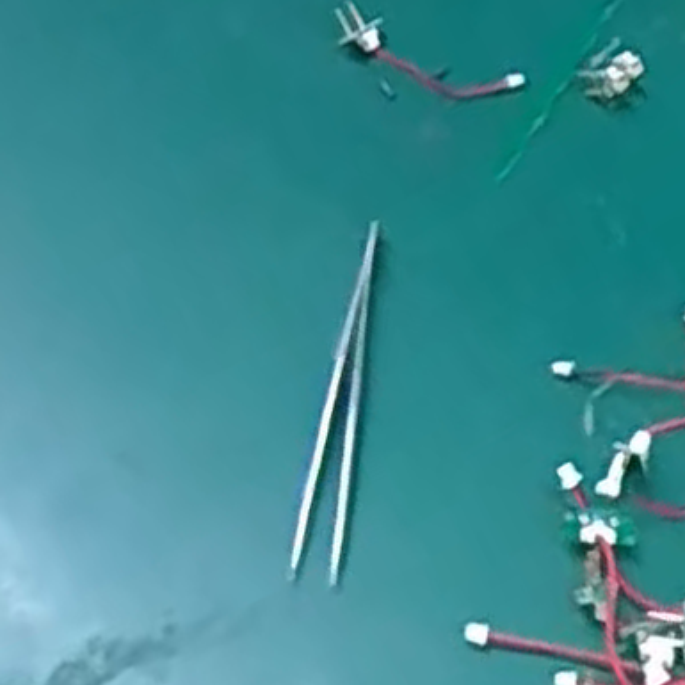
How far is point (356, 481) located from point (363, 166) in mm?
106

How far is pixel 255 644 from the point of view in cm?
31.6

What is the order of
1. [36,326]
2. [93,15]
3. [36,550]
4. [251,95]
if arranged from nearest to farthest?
[36,550] < [36,326] < [251,95] < [93,15]

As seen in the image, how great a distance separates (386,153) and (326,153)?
0.060 feet

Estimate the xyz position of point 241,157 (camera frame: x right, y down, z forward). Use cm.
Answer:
(-3.1, -5.6, 41.6)

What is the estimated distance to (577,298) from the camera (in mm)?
367

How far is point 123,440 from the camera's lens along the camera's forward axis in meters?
0.354

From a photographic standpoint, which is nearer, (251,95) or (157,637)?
(157,637)

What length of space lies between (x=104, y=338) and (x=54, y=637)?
0.088 m

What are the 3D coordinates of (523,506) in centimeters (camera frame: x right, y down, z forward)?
(4.3, 3.9, 32.8)

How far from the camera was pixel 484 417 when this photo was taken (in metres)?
0.347

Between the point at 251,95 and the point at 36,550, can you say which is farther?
the point at 251,95

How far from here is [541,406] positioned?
34.7 cm

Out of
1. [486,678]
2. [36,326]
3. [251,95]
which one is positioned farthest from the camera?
[251,95]

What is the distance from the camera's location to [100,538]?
0.340 meters

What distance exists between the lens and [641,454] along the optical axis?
12.78 inches

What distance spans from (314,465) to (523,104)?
0.142 m

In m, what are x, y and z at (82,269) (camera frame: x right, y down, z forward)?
(-0.075, -0.021, 0.399)

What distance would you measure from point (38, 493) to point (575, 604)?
0.136m

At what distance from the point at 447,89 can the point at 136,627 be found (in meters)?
0.190

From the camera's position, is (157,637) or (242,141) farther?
(242,141)

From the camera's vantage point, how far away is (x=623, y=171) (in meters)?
0.393

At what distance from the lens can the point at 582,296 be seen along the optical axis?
14.47 inches
